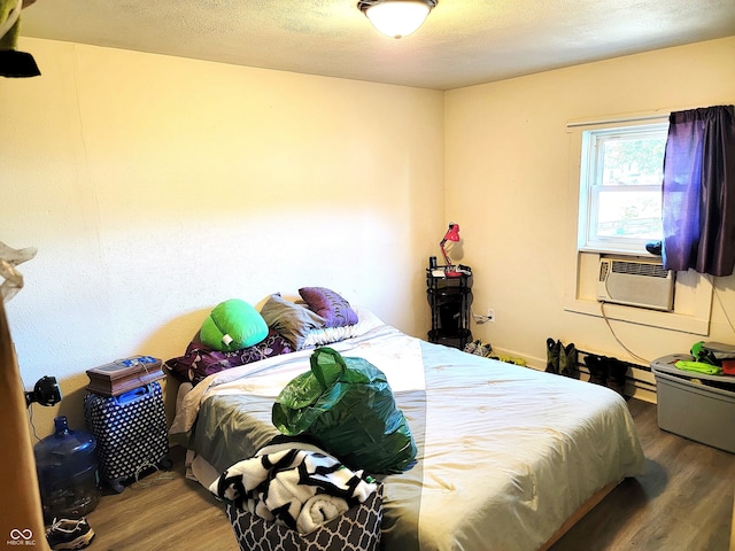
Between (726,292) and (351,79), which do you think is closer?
(726,292)

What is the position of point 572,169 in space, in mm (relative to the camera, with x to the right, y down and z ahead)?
(1523, -789, 3666)

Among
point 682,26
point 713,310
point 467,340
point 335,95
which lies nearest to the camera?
point 682,26

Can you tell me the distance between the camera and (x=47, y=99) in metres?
2.53

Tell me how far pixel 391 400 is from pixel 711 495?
71.2 inches

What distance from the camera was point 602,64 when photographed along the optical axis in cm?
339

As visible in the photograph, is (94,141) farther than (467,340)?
No

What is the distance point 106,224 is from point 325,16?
5.40ft

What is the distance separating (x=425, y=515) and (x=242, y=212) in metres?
2.31

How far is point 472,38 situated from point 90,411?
2.87m

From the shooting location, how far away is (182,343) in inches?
123

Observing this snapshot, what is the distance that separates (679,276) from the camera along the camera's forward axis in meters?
3.23

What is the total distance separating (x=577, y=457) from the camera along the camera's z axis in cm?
215

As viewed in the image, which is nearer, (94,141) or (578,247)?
(94,141)

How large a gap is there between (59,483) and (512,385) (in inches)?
91.5

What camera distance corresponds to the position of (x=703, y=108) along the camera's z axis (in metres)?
2.92

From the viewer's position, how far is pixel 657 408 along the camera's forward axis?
3.17 meters

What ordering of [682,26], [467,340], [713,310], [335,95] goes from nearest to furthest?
[682,26]
[713,310]
[335,95]
[467,340]

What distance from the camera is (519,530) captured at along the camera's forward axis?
1.81m

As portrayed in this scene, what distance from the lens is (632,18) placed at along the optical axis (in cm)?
245

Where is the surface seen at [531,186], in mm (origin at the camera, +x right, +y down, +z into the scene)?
(1308, -711, 3943)

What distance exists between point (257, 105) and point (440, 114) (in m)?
1.81

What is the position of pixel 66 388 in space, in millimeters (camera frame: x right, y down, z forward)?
(-1657, 622, 2711)
